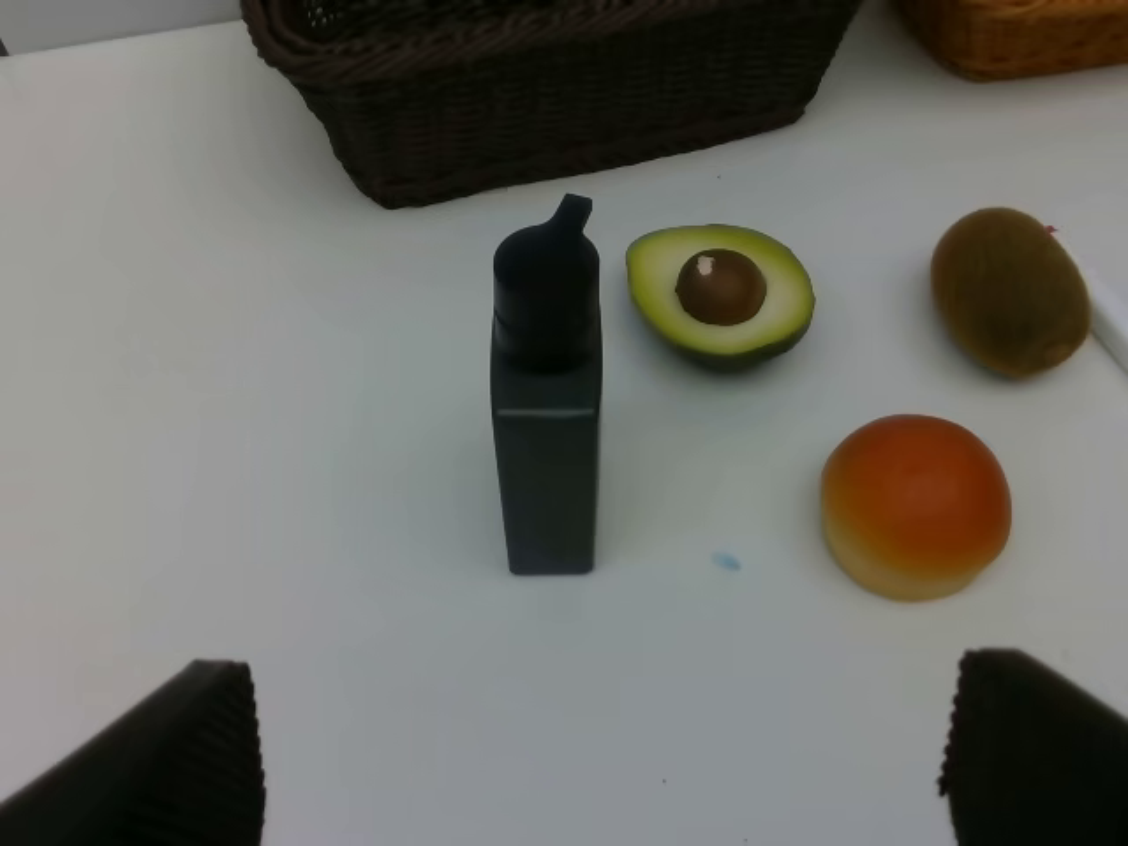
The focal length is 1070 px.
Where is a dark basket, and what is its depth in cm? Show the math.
Location: (564, 104)
Edges: (307, 104), (806, 104)
Size in the image = 806 - 307 = 499 px
True size ~ 26.2 cm
Distance from the camera = focal length * true size / size in the image = 1070 * 26.2 / 499 = 56.2 cm
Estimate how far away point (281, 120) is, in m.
0.61
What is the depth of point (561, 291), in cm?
29.4
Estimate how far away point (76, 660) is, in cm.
40.6
